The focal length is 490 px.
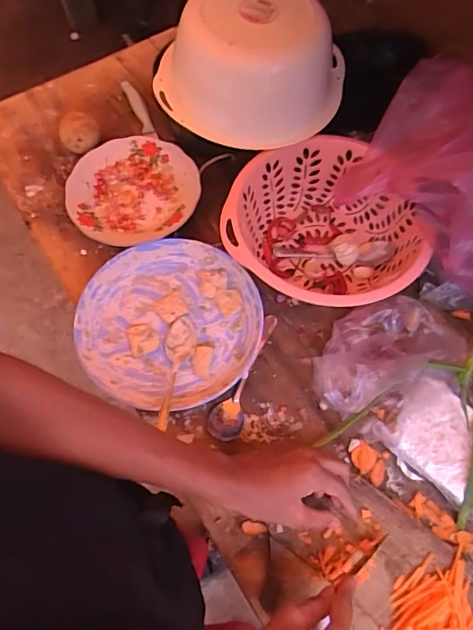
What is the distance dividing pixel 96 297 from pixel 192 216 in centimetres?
17.0

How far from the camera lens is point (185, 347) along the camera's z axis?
60.6 cm

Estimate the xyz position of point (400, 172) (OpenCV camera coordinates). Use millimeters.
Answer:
(176, -153, 527)

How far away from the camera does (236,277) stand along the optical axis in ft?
2.087

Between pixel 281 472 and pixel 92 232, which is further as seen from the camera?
pixel 92 232

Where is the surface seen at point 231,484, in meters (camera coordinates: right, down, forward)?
(-0.004, 0.158, 0.457)

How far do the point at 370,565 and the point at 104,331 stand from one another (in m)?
0.398

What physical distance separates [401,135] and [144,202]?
0.351m

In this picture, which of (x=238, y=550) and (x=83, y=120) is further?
(x=83, y=120)

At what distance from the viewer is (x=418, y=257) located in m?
0.563

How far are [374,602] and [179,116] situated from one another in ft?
1.961

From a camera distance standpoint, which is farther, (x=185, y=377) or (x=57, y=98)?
(x=57, y=98)

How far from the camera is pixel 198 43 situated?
1.957 feet

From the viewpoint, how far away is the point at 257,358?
0.606 meters

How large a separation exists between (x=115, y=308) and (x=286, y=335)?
22.4cm

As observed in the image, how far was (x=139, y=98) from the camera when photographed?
0.787 m

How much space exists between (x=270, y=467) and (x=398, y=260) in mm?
309

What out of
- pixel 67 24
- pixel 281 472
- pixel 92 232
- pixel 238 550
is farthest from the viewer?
pixel 67 24

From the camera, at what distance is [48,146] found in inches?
29.60

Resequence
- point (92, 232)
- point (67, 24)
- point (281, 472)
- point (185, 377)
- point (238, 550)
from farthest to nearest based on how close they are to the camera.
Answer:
point (67, 24), point (92, 232), point (185, 377), point (238, 550), point (281, 472)

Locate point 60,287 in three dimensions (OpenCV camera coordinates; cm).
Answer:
(-55.4, -8.7, 154.5)

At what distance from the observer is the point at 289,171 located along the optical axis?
65.9cm

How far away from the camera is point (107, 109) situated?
786 millimetres
